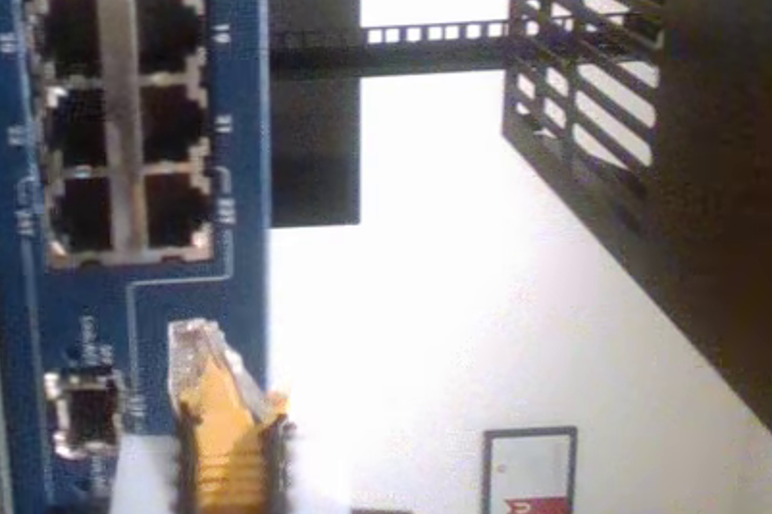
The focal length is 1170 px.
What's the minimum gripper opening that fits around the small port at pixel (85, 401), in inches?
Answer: 0.4
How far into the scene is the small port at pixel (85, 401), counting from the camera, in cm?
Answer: 19.2
